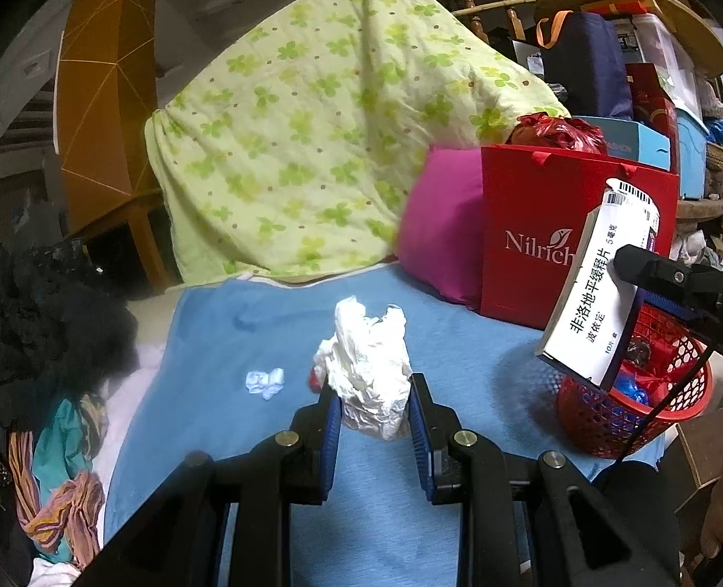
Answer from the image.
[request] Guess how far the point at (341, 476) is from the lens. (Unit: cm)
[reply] 31.2 cm
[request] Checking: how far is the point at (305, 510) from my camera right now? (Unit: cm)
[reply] 27.1 cm
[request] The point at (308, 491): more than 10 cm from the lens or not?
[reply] no
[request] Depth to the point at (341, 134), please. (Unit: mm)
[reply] 1004 mm
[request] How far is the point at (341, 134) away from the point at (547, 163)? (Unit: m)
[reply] 0.867 m
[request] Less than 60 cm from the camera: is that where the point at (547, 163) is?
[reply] yes
